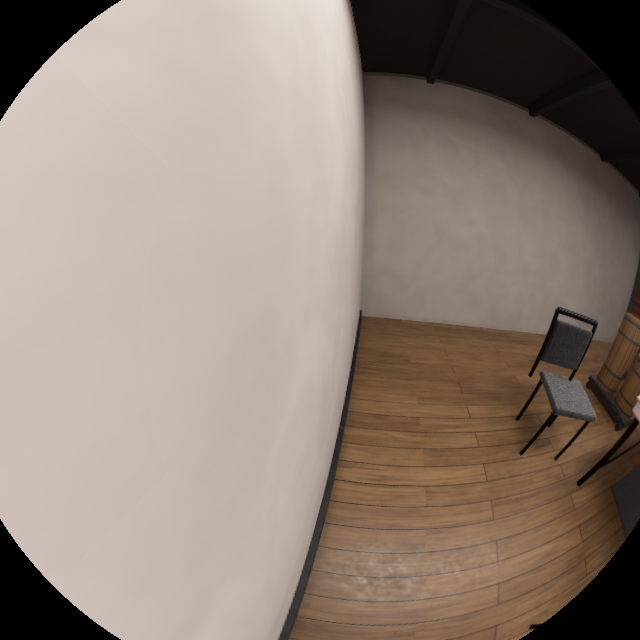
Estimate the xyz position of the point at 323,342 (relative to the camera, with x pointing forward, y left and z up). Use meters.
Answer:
(0.444, -0.007, -0.044)

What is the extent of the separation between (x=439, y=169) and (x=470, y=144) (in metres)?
0.595

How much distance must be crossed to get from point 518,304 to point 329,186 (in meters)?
3.444

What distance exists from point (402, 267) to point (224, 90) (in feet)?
9.156

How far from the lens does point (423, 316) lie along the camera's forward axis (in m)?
2.807

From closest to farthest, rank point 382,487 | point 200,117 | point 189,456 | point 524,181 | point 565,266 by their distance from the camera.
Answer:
point 200,117 → point 189,456 → point 382,487 → point 524,181 → point 565,266

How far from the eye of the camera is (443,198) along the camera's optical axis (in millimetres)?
2106

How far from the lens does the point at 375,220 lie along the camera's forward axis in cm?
242.8

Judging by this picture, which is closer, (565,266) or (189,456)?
(189,456)

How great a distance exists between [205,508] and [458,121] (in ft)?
10.994

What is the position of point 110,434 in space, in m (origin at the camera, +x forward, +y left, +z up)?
(0.048, 0.073, -0.040)

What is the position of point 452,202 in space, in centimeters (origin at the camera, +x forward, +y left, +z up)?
(209.6, -155.1, 137.5)

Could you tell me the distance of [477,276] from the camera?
2.390 meters

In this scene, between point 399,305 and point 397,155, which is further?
point 399,305

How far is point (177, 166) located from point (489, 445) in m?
1.893

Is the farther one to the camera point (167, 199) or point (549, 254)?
point (549, 254)

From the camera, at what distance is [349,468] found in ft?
3.742

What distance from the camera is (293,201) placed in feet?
0.670

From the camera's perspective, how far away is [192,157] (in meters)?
0.072

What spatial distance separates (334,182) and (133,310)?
45.1 cm

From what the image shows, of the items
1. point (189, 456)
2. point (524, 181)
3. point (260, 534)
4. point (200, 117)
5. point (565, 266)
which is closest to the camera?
point (200, 117)

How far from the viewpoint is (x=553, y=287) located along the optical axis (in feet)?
6.774

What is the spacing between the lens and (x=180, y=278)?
0.084 m
